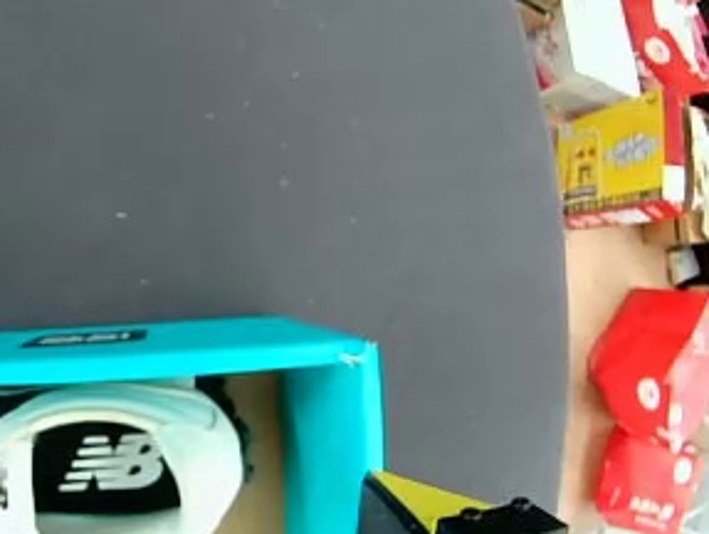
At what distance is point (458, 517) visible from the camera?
0.084m

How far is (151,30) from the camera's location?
29.3cm

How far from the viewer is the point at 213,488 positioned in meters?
0.191

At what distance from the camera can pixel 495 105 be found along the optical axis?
0.380m

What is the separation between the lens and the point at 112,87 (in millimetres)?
283

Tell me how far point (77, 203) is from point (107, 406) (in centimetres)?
13.7

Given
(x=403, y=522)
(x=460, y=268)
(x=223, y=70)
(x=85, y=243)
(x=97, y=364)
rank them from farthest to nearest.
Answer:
1. (x=460, y=268)
2. (x=223, y=70)
3. (x=85, y=243)
4. (x=97, y=364)
5. (x=403, y=522)

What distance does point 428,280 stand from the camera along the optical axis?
351 millimetres

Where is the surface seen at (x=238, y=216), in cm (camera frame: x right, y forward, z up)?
(-6.9, 30.7, 3.0)

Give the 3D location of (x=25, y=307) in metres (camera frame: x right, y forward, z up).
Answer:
(-0.189, 0.260, -0.024)

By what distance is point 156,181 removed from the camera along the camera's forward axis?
11.44 inches

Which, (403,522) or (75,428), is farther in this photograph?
(75,428)

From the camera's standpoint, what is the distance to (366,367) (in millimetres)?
183

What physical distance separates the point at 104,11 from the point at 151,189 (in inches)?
5.03

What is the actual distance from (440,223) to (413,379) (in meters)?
0.104

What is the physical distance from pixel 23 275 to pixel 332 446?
202 millimetres

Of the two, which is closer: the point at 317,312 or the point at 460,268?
the point at 317,312

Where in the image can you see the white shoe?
(33,473)
